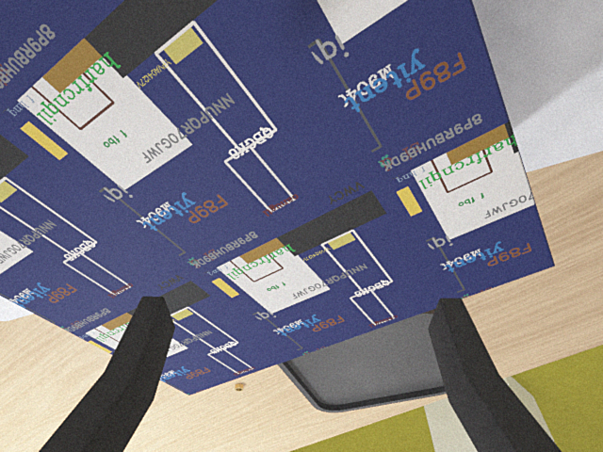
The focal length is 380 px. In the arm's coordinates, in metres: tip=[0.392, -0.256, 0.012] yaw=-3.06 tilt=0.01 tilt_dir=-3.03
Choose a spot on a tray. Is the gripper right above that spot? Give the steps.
Tray: pixel (370, 368)
Going straight down, the gripper lands at: (300, 207)
Error right in the picture ≈ 0.080 m
Error up in the picture ≈ -0.303 m
Picture right, in the arm's axes = (cos(yaw), sin(yaw)) = (cos(-3.06), sin(-3.06)) = (-0.997, -0.082)
Picture up, in the arm's axes = (-sin(yaw), cos(yaw)) = (0.082, -0.997)
Move = error right × picture right + error up × picture up = 0.080 × (-0.997, -0.082) + (-0.303) × (0.082, -0.997) = (-0.105, 0.296) m
Target = tip + move = (0.392, -0.256) + (-0.105, 0.296) = (0.287, 0.040) m
Length of the move = √((-0.105)² + 0.296²) = 0.314 m
Lined up (within 0.02 m)? 0.314 ≥ 0.02, so no
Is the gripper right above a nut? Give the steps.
Nut: pixel (238, 387)
Going straight down, the gripper lands at: (300, 207)
Error right in the picture ≈ -0.070 m
Error up in the picture ≈ -0.340 m
Picture right, in the arm's axes = (cos(yaw), sin(yaw)) = (cos(-3.06), sin(-3.06)) = (-0.997, -0.082)
Picture up, in the arm's axes = (-sin(yaw), cos(yaw)) = (0.082, -0.997)
Move = error right × picture right + error up × picture up = -0.070 × (-0.997, -0.082) + (-0.340) × (0.082, -0.997) = (0.042, 0.345) m
Target = tip + move = (0.392, -0.256) + (0.042, 0.345) = (0.434, 0.089) m
Length of the move = √(0.042² + 0.345²) = 0.348 m
Lined up (within 0.02 m)? 0.348 ≥ 0.02, so no
